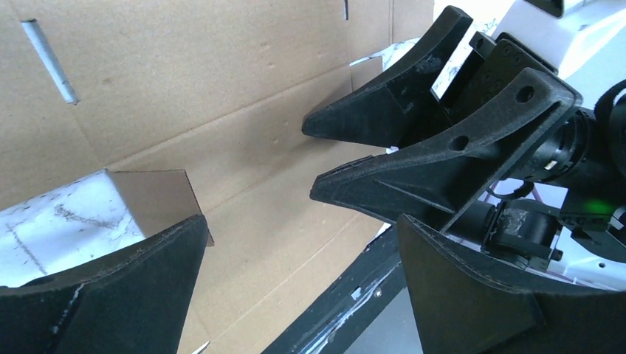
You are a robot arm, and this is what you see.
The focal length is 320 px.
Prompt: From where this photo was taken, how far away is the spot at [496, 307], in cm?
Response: 6.9

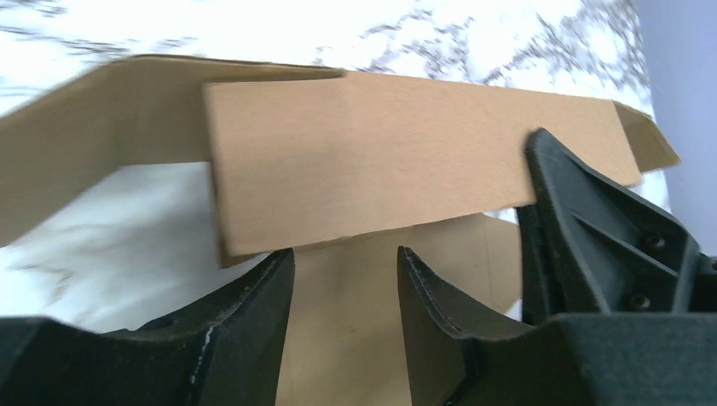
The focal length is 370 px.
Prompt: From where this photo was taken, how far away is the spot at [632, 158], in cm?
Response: 19.4

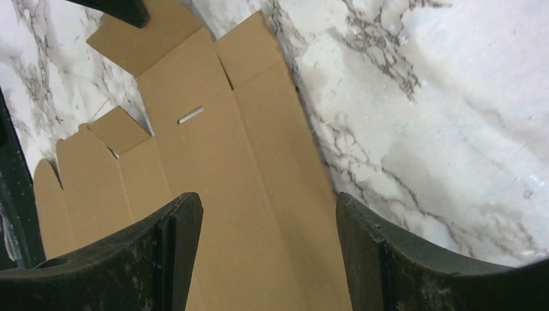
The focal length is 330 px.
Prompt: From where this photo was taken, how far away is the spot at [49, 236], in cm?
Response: 35.6

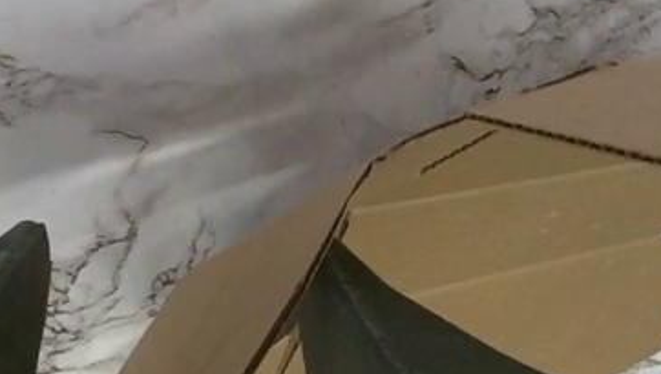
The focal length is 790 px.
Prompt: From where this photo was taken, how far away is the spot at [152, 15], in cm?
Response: 21.9

